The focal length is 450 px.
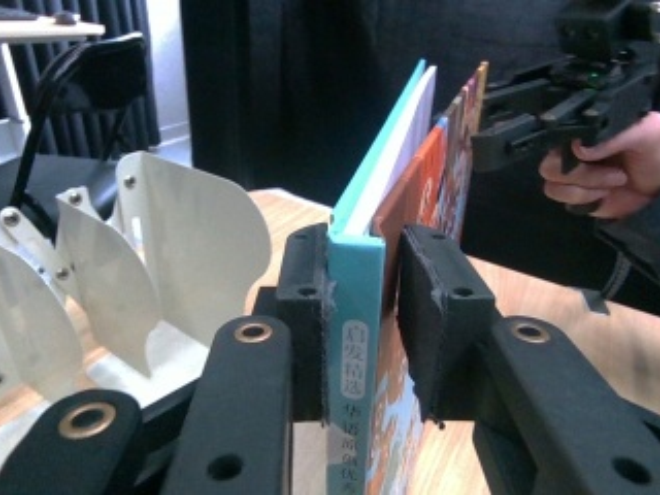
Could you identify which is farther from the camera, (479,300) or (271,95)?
(271,95)

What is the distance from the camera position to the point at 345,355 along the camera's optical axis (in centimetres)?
8.4

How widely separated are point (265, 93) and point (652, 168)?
140.1 centimetres

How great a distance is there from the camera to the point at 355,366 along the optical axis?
0.277 ft

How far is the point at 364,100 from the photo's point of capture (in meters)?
1.42

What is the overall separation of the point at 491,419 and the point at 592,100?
0.27 metres

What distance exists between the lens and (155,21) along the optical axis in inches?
90.03

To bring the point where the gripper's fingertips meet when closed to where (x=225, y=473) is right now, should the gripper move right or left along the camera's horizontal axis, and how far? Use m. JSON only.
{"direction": "left", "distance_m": 0.019}

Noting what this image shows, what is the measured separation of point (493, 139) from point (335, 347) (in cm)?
22.3

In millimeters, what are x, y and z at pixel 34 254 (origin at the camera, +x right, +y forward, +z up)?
(-209, 312, -5)

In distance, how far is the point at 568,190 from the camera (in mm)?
346

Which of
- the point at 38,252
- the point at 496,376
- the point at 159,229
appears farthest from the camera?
the point at 159,229

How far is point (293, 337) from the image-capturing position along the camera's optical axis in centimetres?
7.5

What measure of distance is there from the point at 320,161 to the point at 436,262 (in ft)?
5.08

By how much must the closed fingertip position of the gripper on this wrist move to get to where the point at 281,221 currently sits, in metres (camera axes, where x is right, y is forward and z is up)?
(-0.077, 0.524, 0.044)

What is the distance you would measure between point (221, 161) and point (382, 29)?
68.4 centimetres

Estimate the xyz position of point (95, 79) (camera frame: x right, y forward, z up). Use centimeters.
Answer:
(-48.4, 91.5, 34.7)

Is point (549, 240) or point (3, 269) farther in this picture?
point (549, 240)

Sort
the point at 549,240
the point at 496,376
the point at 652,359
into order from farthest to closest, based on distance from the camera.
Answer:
1. the point at 549,240
2. the point at 652,359
3. the point at 496,376

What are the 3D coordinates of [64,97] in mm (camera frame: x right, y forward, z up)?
(-512, 854, 289)

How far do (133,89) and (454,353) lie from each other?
3.839ft

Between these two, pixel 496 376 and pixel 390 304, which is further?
pixel 390 304

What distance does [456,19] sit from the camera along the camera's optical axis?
118.5 centimetres

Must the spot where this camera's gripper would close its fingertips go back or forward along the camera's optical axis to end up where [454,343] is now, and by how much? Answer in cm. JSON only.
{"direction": "back", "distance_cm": 4.1}

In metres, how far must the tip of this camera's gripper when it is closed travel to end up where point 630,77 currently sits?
0.27

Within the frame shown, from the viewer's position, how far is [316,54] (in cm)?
145.4

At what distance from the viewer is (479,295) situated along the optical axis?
0.07 meters
